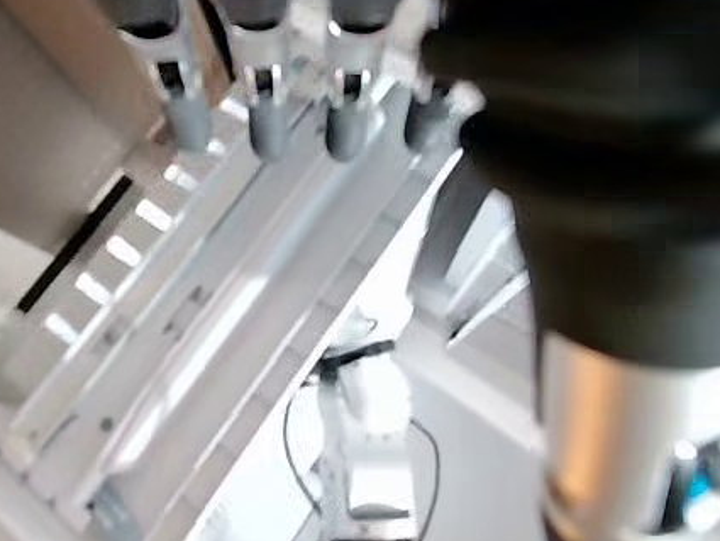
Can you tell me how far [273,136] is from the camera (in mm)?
192

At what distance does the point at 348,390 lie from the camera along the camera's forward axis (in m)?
0.375

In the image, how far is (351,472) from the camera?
35.7 centimetres

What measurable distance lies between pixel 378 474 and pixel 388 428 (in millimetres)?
33

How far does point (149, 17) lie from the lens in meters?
0.116

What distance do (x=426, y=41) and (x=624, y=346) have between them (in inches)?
1.85

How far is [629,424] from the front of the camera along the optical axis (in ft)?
0.246

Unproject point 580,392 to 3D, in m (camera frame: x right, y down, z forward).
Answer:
(0.031, 0.018, 0.078)

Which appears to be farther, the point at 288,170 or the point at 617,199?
the point at 288,170

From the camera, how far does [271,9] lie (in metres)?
0.130

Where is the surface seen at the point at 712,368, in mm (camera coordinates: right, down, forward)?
(43, 12, 68)

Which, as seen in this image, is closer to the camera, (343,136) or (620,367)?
(620,367)

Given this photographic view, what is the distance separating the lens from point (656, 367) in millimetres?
69

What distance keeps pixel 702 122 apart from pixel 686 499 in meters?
0.056

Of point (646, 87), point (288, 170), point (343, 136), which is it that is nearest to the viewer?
point (646, 87)

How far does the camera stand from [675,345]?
6.7 centimetres

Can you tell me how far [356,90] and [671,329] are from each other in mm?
130

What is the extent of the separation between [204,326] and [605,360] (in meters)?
0.253

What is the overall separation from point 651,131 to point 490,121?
0.067 ft

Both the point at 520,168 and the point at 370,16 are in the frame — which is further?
the point at 370,16

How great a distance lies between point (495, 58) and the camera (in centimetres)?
6.2

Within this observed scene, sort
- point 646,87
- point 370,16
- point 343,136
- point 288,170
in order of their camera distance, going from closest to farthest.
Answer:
point 646,87 → point 370,16 → point 343,136 → point 288,170

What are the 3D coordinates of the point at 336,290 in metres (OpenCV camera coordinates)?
(-0.014, 0.012, 0.304)
